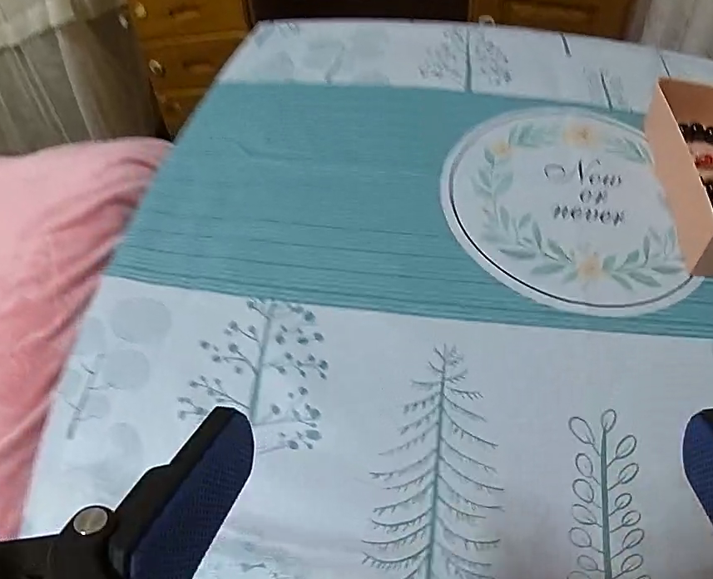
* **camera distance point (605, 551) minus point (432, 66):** -9.5 in
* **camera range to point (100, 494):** 9.8 in
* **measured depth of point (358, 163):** 14.6 in
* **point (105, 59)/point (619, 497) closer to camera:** Point (619, 497)
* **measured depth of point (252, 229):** 13.6 in
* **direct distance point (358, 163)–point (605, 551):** 11.8 in
